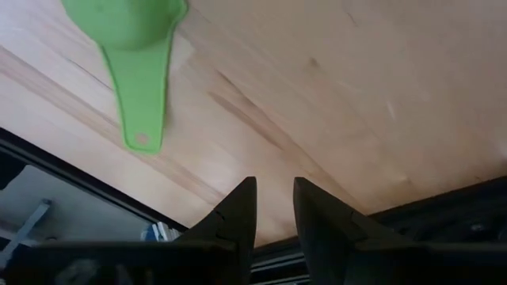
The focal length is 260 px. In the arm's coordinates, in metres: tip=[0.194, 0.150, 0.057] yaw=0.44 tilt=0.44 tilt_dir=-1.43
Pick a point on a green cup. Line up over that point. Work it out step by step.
Green cup: at (130, 32)
Spot straight below the gripper: (286, 93)
Gap right in the picture ≈ -0.076 m
Gap up in the picture ≈ 0.042 m
Picture right, in the arm's axes = (cos(yaw), sin(yaw)) = (cos(0.44), sin(0.44)) = (0.905, 0.426)
Picture up, in the arm's axes = (-sin(yaw), cos(yaw)) = (-0.426, 0.905)
Move = gap right × picture right + gap up × picture up = -0.076 × (0.905, 0.426) + 0.042 × (-0.426, 0.905) = (-0.087, 0.006) m
Goal = tip + move = (0.194, 0.150) + (-0.087, 0.006) = (0.107, 0.156) m
Distance to move = √((-0.087)² + 0.006²) = 0.087 m
Lined up before moving (within 0.02 m)? 0.087 ≥ 0.02, so no
